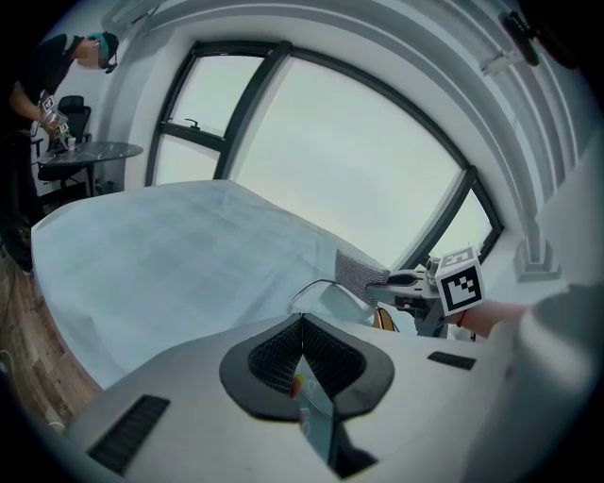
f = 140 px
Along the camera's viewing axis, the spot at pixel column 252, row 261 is 28.3 cm out.
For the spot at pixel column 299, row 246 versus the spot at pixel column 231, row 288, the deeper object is the spot at pixel column 299, row 246.
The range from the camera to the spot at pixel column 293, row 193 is 100.2 cm.
